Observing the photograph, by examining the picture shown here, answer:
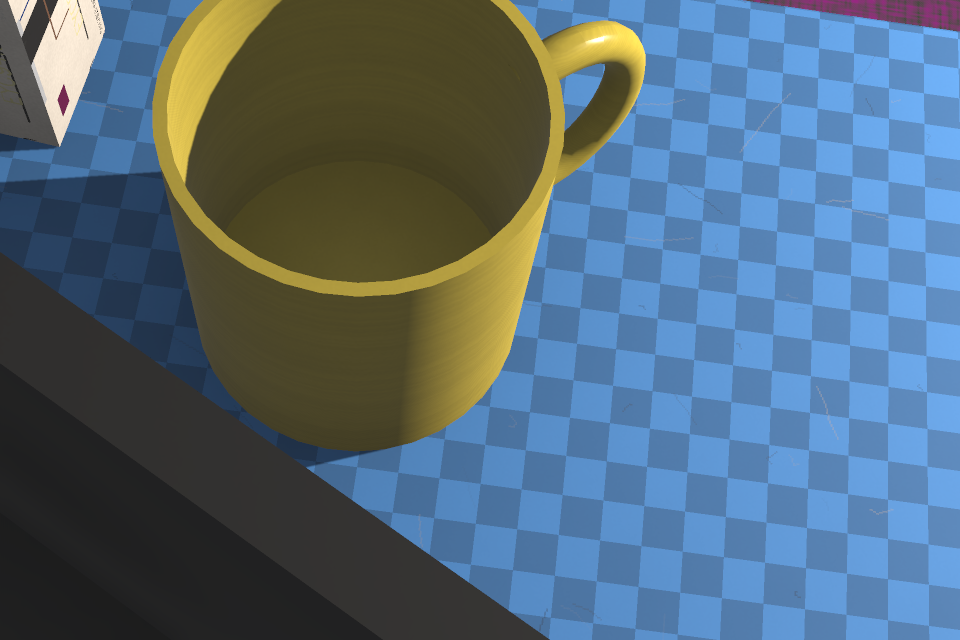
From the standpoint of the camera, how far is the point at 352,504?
198 mm

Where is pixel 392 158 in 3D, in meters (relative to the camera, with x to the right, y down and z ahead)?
(-0.024, -0.044, 0.405)

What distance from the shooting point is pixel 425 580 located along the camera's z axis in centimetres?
19.4

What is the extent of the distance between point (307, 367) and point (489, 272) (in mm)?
52

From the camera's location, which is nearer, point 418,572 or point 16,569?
point 418,572

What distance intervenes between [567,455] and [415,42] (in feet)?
0.368

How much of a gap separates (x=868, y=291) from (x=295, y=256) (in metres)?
0.157

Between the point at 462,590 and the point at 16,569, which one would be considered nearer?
the point at 462,590

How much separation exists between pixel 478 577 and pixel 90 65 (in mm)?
180

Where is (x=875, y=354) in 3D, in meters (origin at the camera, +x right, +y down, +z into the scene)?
(0.107, 0.009, 0.402)

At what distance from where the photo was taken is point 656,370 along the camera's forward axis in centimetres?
39.4

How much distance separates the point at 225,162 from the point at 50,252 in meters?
0.060

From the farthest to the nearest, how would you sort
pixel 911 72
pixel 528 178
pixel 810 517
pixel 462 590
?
pixel 911 72 → pixel 810 517 → pixel 528 178 → pixel 462 590

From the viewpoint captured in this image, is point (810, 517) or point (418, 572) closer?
point (418, 572)

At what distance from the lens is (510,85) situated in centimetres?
33.9

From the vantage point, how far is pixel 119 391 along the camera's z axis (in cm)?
20.1

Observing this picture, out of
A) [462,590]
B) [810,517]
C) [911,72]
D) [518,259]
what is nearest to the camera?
[462,590]

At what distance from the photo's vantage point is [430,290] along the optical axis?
0.969 ft

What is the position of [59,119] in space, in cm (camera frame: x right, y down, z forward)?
(-11.4, -5.4, 40.0)

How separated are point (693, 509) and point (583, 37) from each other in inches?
4.93

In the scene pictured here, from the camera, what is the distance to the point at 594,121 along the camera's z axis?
1.238 ft

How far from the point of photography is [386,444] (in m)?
0.376

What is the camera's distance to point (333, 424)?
361 mm
